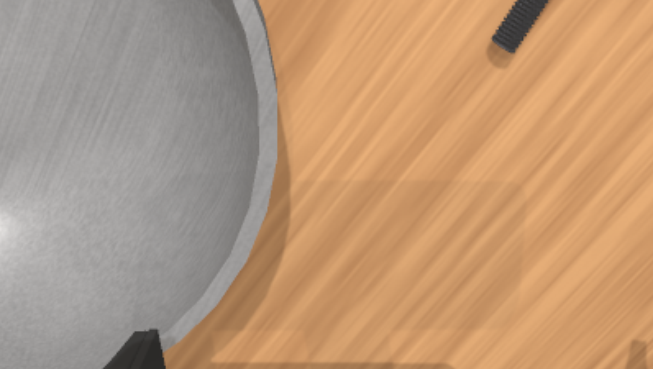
What's the camera depth reading for the surface at 361,128?
Options: 0.06 m | 0.18 m | 0.32 m | 0.10 m
0.18 m
what is distance of the surface at 33,325 to the camera
Options: 0.18 m | 0.08 m
0.18 m
Is the camera more than 0.37 m away from the surface at 186,215?
Options: No | Yes
No
Find the depth of the surface at 194,245.
Options: 0.17 m | 0.32 m | 0.61 m
0.17 m
How far is the surface at 535,204 from the surface at 33,325?
Options: 0.11 m | 0.16 m
0.11 m
Depth of the surface at 351,123 from the viewer?
Options: 0.31 m | 0.18 m | 0.55 m
0.18 m
